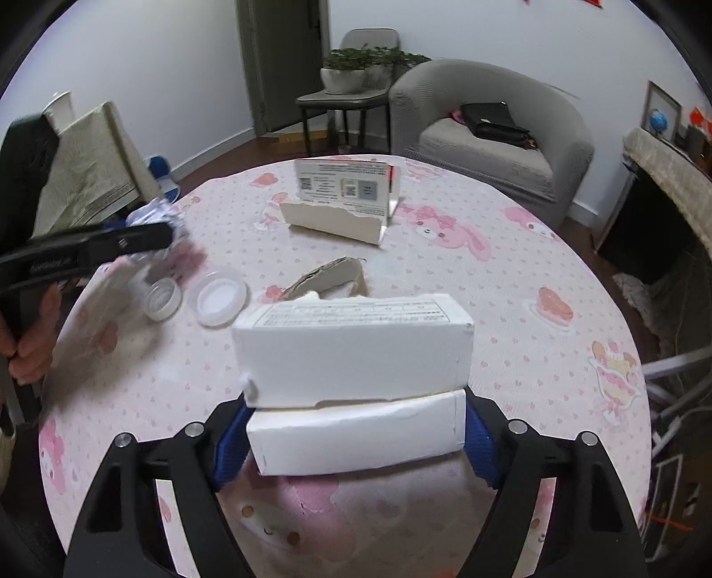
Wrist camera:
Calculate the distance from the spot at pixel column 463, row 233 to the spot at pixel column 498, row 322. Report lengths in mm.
Around 81 mm, point to point.
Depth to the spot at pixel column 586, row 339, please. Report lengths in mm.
Roughly 129 mm from the viewpoint.
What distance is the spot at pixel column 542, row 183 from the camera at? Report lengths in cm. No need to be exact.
Around 68 cm.
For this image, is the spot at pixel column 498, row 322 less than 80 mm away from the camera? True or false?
false
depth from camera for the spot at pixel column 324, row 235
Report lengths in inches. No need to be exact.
The camera is 8 in from the spot at pixel column 324, row 235.
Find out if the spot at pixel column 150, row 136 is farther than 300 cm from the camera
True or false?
false
